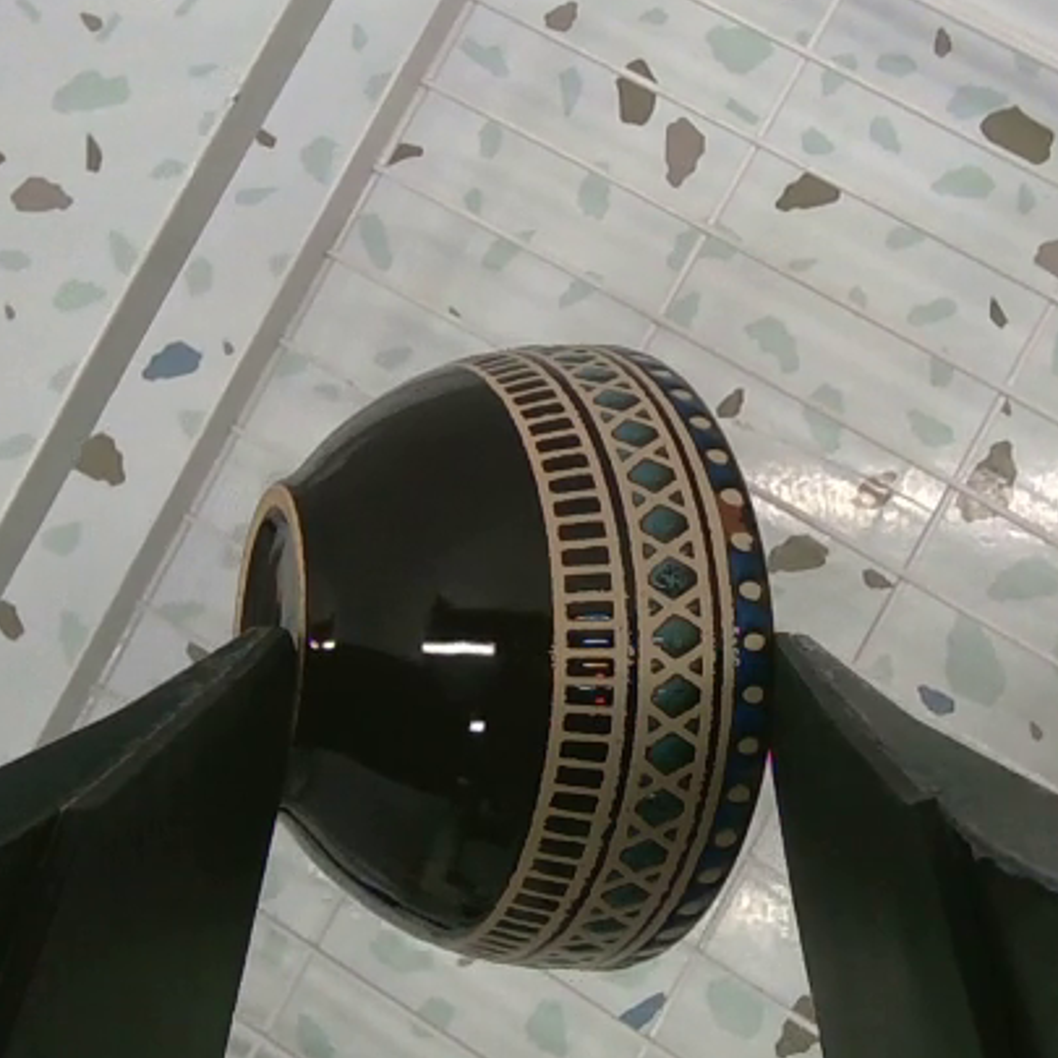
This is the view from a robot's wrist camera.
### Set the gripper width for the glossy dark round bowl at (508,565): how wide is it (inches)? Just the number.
2.7

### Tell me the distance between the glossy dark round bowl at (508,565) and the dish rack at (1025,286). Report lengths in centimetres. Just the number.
21.7

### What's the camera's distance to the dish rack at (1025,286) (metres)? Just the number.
0.293

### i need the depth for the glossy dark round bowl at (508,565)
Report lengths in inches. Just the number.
5.5

